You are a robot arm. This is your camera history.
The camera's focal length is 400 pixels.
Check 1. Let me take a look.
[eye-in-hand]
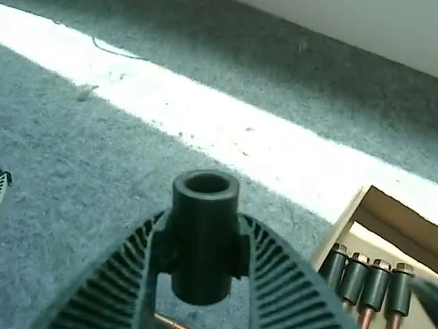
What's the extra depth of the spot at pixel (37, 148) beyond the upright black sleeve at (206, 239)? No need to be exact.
31 centimetres farther.

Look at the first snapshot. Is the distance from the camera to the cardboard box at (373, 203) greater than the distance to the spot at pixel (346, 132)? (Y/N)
N

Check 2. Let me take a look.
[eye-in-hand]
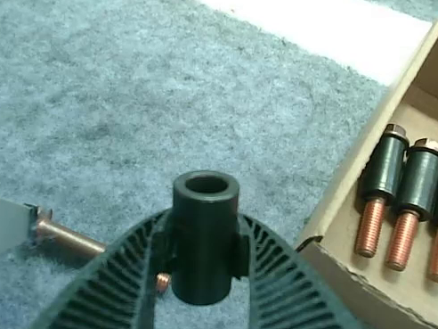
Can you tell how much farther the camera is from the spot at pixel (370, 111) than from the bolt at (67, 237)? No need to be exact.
6 centimetres farther.

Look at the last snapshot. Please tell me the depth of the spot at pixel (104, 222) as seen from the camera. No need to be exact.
It's 20 centimetres away.

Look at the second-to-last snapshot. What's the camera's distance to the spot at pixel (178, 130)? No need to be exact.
43 centimetres or so.

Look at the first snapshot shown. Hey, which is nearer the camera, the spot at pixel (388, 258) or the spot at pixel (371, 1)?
The closer one is the spot at pixel (388, 258).

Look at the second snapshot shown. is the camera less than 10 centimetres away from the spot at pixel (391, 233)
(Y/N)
N

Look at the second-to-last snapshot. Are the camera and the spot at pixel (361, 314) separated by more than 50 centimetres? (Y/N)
N

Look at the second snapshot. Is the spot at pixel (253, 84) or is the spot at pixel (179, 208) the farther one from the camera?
Looks like the spot at pixel (253, 84).

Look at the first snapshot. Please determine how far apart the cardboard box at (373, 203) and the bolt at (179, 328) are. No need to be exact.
I'd say 21 centimetres.

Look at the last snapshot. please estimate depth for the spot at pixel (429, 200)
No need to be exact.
Somewhere near 20 centimetres.

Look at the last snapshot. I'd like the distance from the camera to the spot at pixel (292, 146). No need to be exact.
23 centimetres.

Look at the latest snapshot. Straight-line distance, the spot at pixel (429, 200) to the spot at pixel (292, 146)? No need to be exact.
Around 7 centimetres, point to point.

